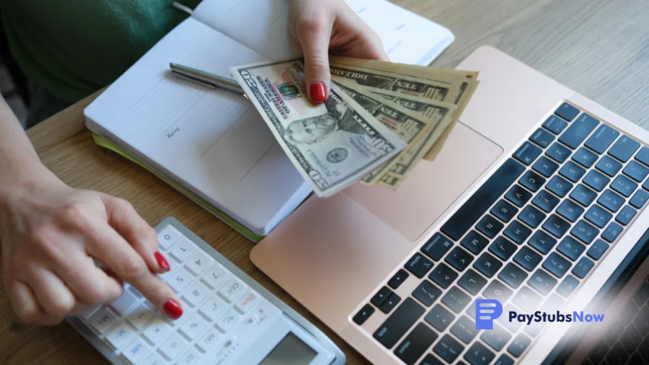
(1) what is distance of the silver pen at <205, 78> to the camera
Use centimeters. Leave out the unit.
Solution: 74.9
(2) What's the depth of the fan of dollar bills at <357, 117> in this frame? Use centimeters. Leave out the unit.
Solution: 69.7
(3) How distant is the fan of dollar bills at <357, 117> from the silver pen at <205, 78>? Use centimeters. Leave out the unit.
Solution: 15.4
